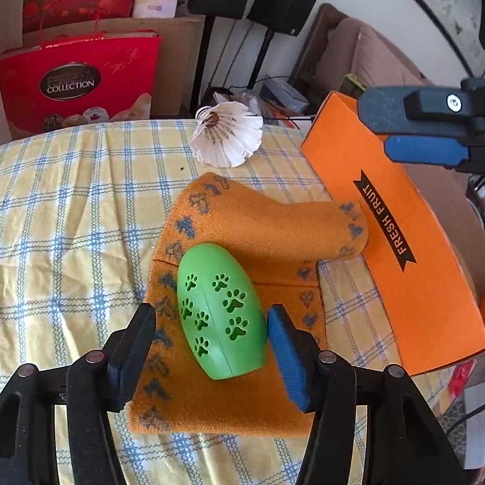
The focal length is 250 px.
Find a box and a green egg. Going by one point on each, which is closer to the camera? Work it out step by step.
Box: pixel (337, 147), depth ≈ 22.1 cm
Green egg: pixel (222, 319), depth ≈ 10.4 cm
Comparison: 10.4 < 22.1
Answer: green egg
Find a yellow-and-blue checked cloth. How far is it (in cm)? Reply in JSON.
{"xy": [47, 227], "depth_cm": 15.4}
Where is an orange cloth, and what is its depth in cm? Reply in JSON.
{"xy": [277, 241], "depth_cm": 14.1}
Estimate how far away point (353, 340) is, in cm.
16.2
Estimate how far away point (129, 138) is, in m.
0.222
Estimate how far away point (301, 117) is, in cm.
66.3
